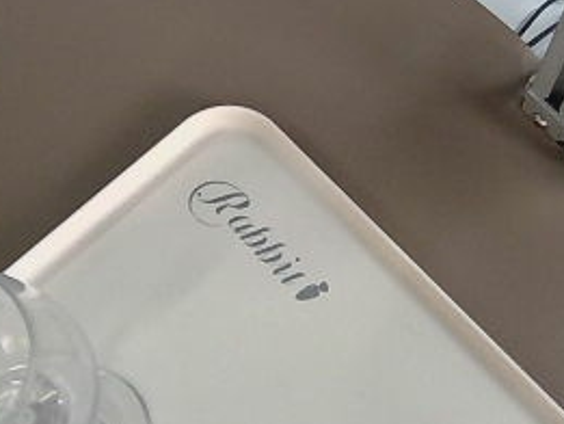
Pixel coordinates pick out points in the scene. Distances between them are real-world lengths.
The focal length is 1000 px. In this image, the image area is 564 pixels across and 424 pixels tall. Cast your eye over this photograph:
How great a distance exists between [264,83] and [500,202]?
14.2cm

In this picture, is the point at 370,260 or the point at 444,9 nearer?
the point at 370,260

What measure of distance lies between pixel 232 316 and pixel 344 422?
0.07 meters

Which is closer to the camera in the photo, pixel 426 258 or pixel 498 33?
pixel 426 258

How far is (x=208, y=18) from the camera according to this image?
56.4 cm

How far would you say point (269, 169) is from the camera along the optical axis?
1.739ft

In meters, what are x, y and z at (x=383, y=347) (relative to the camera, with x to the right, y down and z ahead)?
(0.049, 0.065, 0.498)

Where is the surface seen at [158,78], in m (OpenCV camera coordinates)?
(-0.069, -0.074, 0.554)

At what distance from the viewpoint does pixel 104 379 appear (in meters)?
0.50

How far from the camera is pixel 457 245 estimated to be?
1.684ft

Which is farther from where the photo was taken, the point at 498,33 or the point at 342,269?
the point at 498,33

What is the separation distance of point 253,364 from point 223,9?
20.1 centimetres

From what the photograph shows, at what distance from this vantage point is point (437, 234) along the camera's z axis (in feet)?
1.69

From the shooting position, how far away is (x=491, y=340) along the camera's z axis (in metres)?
0.49

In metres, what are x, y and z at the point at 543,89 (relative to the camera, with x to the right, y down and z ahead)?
(0.132, -0.062, 0.502)

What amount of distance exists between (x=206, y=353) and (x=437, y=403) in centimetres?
11.4

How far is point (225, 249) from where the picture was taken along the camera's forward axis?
51.8 cm

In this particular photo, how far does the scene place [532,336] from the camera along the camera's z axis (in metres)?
0.50

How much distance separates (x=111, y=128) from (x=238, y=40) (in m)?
0.09

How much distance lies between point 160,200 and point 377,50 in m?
0.14

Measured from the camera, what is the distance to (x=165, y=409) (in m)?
0.49
